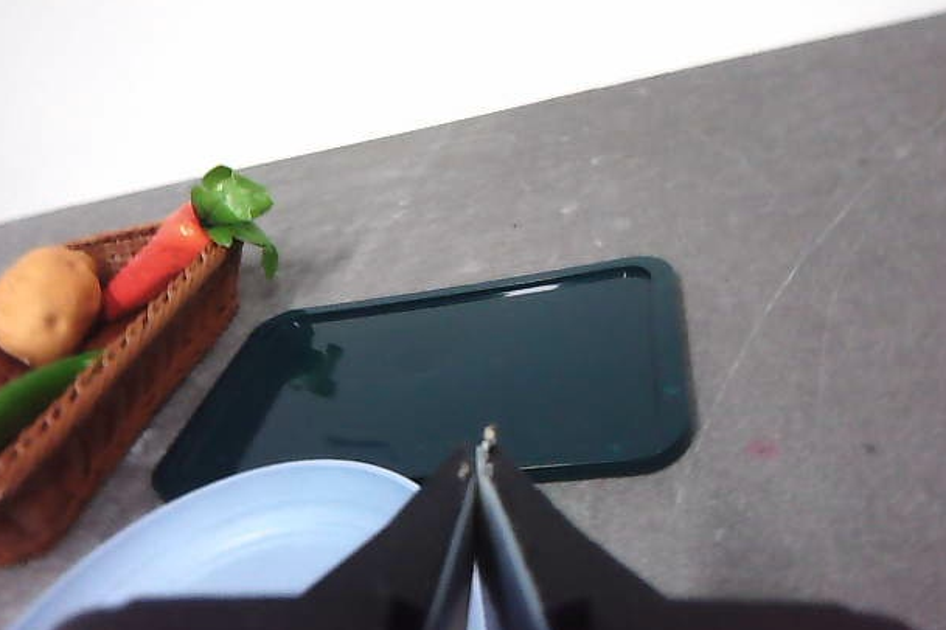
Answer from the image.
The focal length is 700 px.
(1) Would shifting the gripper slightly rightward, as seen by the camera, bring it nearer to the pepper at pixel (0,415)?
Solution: No
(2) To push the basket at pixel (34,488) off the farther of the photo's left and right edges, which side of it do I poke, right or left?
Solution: Left
